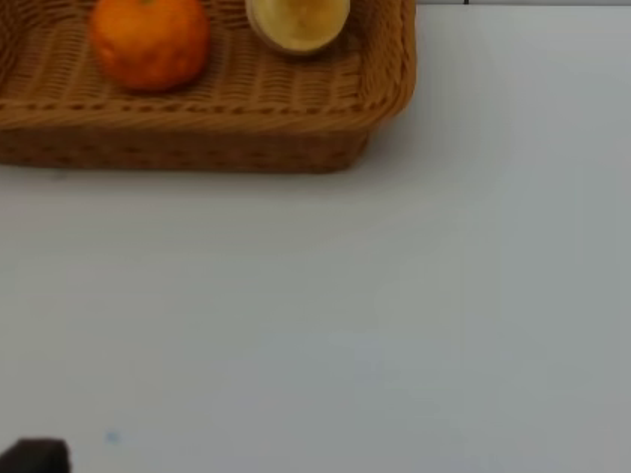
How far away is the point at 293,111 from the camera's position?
1.796 feet

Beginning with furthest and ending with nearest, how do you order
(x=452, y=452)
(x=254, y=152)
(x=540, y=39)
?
(x=540, y=39) > (x=254, y=152) > (x=452, y=452)

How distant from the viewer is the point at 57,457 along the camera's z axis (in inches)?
4.56

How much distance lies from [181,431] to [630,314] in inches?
9.96

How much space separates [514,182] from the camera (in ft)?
1.924

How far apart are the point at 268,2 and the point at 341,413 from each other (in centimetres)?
31.0

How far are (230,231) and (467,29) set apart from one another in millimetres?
280

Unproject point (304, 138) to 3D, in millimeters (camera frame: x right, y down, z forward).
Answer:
(-7, -60, 562)

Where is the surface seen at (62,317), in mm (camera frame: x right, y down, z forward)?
(-139, 45, 514)

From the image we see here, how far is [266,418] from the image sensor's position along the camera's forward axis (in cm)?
46.2

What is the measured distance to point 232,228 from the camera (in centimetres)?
56.1

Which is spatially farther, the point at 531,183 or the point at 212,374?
the point at 531,183

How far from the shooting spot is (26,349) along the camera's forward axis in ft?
1.636

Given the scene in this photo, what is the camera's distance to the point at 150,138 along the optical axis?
1.868 ft

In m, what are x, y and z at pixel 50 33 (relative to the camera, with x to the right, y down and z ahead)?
(-0.199, -0.153, 0.705)

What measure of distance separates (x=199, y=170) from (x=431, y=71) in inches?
7.66

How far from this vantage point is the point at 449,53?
69.1 centimetres

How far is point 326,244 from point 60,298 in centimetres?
15.5

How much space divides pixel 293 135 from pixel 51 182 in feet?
0.536

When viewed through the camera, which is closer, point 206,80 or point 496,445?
point 496,445

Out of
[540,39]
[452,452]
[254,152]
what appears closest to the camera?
[452,452]

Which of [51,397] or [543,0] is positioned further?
[543,0]

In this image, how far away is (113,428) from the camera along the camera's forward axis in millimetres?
461
